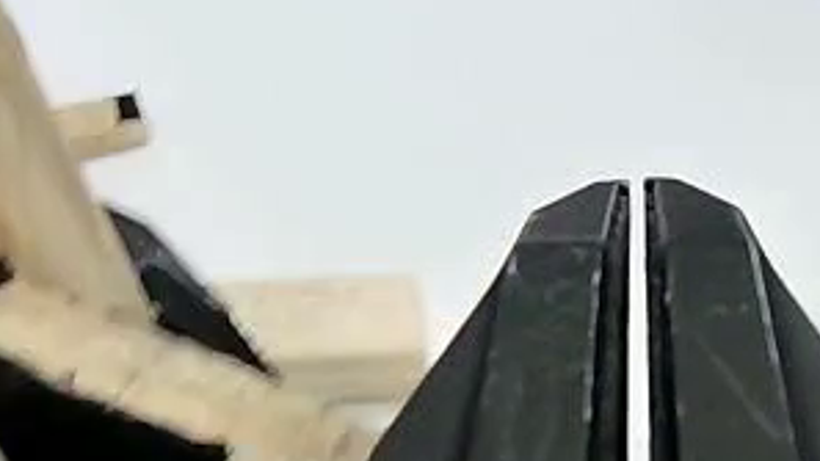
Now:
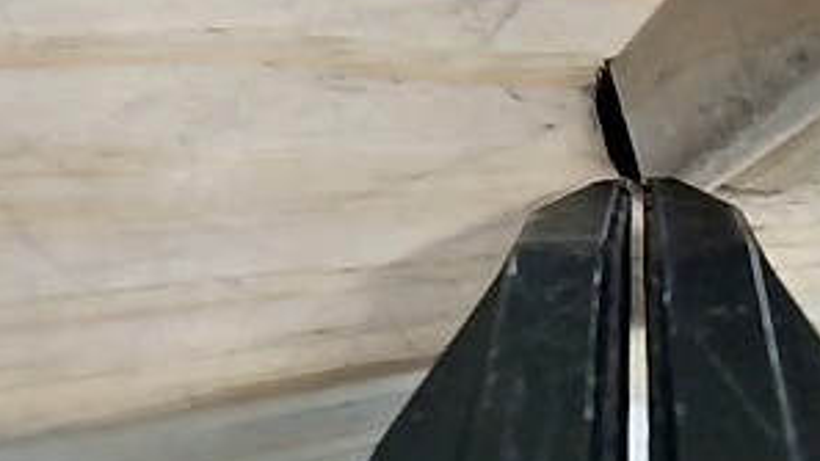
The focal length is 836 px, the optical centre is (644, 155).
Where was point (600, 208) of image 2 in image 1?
on the gripper
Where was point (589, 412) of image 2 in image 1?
on the gripper
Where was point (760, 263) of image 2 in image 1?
on the gripper
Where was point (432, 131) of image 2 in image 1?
out of view
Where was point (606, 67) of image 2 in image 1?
out of view
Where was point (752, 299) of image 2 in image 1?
on the gripper
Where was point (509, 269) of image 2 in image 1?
on the gripper
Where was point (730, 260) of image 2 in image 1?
on the gripper
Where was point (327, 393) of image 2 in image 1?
out of view
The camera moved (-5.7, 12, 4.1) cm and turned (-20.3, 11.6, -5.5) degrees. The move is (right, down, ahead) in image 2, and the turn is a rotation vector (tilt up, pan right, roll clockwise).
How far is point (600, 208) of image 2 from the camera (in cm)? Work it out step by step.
Same point in image 1: it moves with the camera, so can't triangulate
Depth ≈ 9.0 cm
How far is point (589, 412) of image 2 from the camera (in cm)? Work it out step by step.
Same point in image 1: it moves with the camera, so can't triangulate
Depth ≈ 6.3 cm
